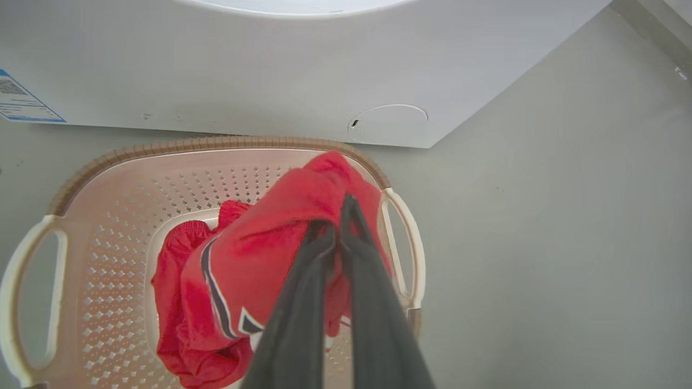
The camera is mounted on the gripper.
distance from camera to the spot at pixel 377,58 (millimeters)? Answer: about 266 mm
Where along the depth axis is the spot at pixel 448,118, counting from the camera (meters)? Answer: about 0.383 m
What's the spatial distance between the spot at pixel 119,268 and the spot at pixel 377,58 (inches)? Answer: about 13.8 in
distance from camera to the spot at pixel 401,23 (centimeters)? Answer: about 22.8 cm
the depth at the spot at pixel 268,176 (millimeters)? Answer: about 319 mm
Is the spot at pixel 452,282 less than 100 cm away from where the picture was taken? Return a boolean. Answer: true
